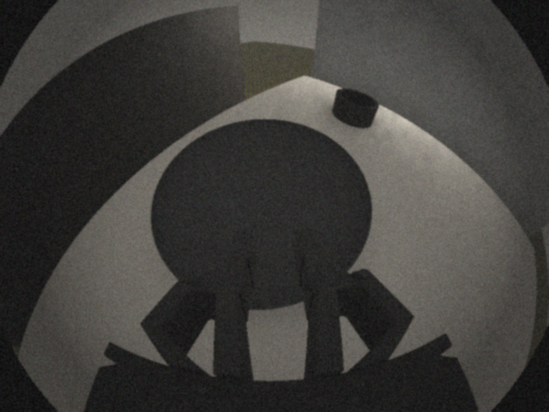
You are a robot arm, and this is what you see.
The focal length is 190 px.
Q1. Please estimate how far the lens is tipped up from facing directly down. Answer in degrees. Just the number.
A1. 32

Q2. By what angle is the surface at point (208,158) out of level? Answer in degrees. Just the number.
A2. 23

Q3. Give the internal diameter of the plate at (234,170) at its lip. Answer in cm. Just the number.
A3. 26.2

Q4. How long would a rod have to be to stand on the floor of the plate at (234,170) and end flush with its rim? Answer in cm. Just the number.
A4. 3.1

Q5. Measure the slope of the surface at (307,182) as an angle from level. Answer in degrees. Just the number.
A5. 0

